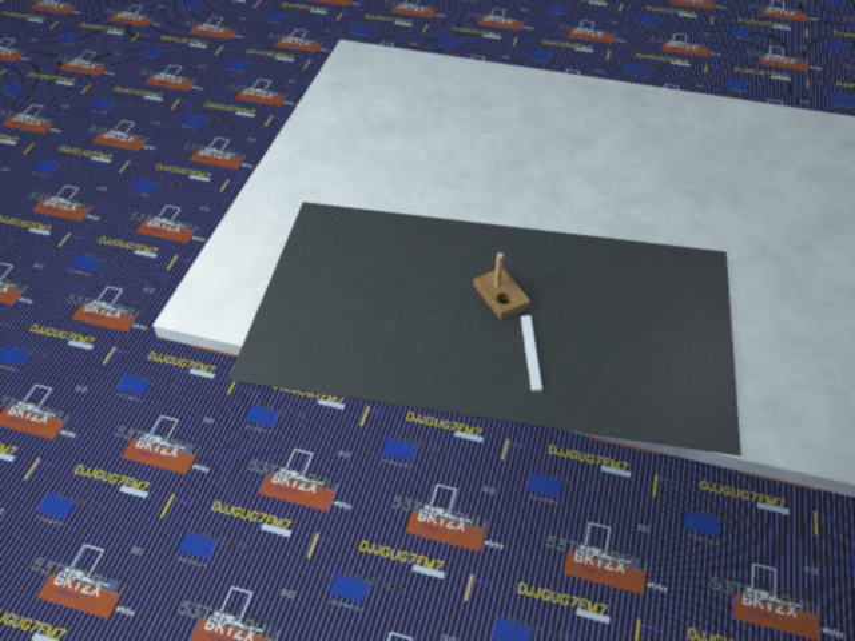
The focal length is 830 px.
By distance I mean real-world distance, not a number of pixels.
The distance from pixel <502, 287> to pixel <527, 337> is 3 inches.
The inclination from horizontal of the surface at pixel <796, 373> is 0°.
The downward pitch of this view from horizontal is 49°.
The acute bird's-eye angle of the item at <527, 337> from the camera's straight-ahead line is 2°.
